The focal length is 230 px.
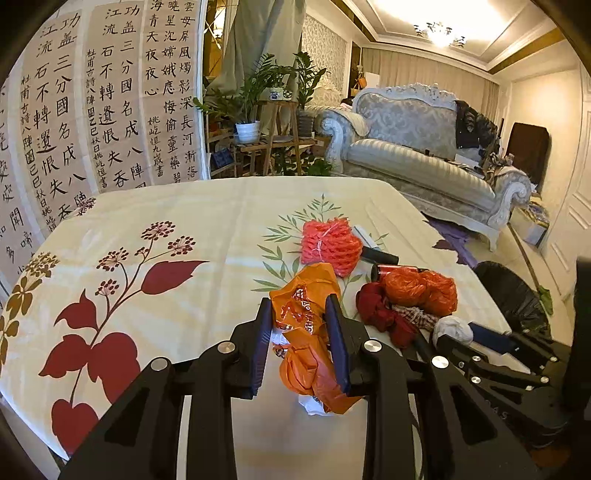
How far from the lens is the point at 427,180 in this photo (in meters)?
1.45

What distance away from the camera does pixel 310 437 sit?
0.12 meters

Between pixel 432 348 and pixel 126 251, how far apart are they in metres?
0.38

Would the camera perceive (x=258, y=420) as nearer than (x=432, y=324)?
Yes

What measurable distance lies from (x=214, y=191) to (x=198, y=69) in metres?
0.95

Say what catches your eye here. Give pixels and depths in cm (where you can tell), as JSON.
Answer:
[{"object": "sofa", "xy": [417, 148]}, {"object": "calligraphy screen", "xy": [92, 111]}, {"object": "orange plastic bag", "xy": [306, 332], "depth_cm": 10.8}, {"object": "cream floral cloth", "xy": [147, 236], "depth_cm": 28.3}]

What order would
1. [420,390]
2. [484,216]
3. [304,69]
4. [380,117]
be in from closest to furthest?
1. [420,390]
2. [304,69]
3. [484,216]
4. [380,117]

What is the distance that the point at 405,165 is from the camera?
1485 millimetres

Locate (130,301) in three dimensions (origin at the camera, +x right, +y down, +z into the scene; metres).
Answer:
(-0.182, 0.057, 0.191)

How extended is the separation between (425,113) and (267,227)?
228.7 cm

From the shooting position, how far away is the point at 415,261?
0.888 feet

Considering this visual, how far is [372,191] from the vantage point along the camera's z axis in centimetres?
44.2

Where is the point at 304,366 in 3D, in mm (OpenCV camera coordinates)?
(3, 59, 102)

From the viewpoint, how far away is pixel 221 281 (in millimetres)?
230

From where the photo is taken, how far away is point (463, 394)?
0.05m

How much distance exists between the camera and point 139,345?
155 millimetres

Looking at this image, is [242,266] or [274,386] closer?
[274,386]

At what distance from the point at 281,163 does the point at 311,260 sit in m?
1.43
